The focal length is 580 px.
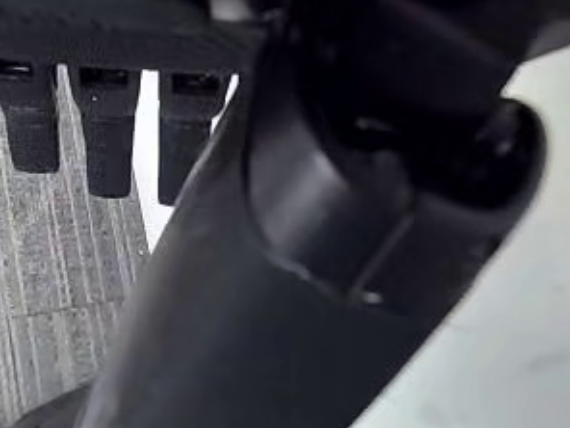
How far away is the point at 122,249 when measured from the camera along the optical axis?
0.677 metres

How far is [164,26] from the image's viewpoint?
0.060 m

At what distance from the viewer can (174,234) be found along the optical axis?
6.4 centimetres

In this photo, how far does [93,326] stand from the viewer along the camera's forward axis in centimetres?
64.4

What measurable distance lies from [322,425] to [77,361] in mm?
626

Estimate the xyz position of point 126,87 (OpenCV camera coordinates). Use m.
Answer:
(-0.031, -0.025, 0.111)

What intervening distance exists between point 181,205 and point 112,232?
0.644m

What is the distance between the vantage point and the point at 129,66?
8.5cm

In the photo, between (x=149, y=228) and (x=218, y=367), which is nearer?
(x=218, y=367)

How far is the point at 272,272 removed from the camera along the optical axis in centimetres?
5.5

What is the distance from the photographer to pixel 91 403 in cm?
8.2

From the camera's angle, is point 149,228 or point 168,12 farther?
point 149,228

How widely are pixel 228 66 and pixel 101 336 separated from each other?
624 mm

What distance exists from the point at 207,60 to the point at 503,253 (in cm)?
10.1

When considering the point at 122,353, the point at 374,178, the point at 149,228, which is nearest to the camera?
the point at 374,178

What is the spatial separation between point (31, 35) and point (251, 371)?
0.160 ft

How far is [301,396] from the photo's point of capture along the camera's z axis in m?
0.064

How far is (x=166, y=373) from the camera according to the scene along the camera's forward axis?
6.6 centimetres

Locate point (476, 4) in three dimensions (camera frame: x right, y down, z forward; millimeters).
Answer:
(16, -17, 52)

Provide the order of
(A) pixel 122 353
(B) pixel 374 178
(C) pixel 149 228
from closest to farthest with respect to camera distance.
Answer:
(B) pixel 374 178 → (A) pixel 122 353 → (C) pixel 149 228

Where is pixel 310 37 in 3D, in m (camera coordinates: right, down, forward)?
(0.002, -0.015, 0.052)

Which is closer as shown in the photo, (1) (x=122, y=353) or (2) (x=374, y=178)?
(2) (x=374, y=178)

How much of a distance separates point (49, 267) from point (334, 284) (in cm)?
65.1
